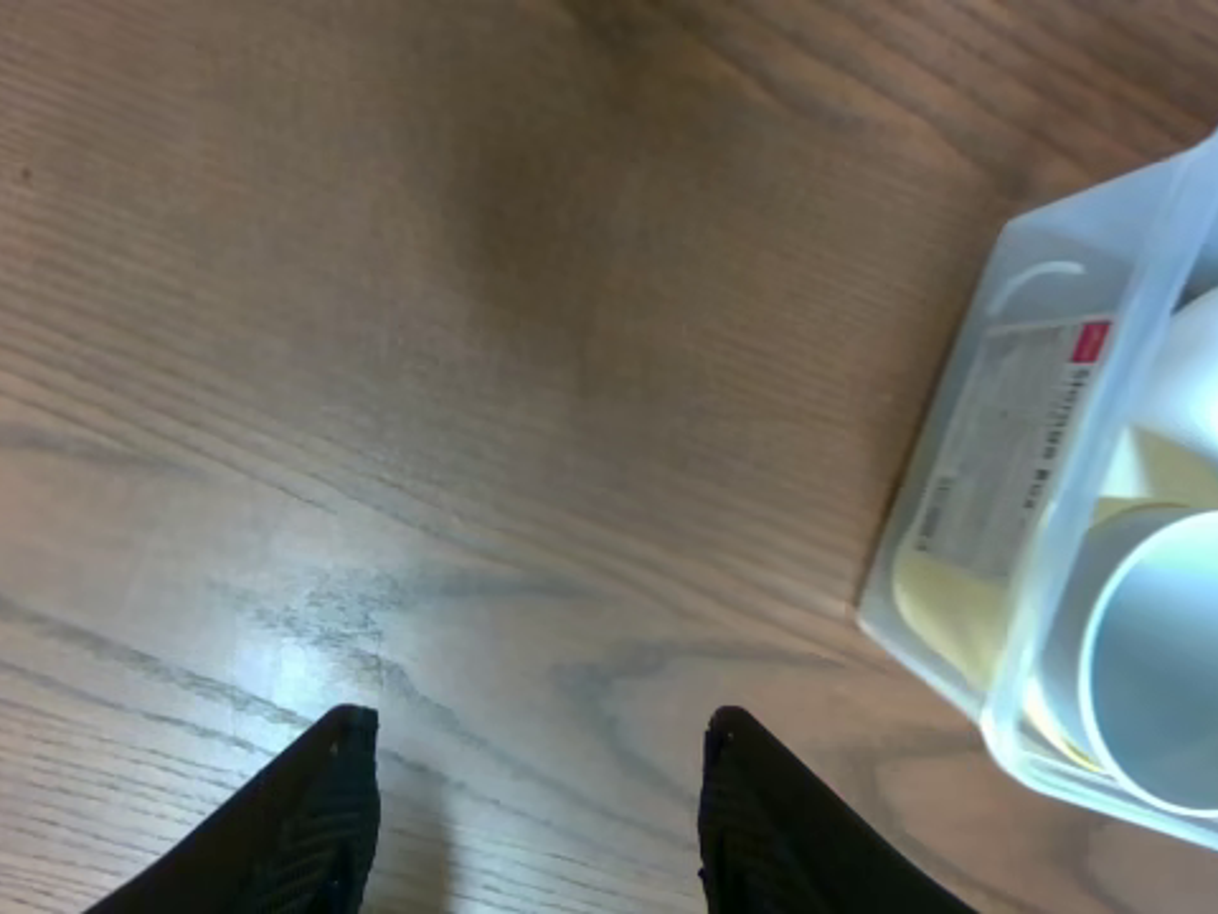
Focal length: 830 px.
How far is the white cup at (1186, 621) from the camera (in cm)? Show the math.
Actual span ≈ 7.2 cm
Endpoints: (1186, 509), (1186, 813)
Apparent span = 813 - 509 = 304 px
Distance = focal length · actual span / apparent span = 830 · 7.2 / 304 = 19.7 cm
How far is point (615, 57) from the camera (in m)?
0.277
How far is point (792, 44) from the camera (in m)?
0.282
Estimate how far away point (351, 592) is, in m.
0.287
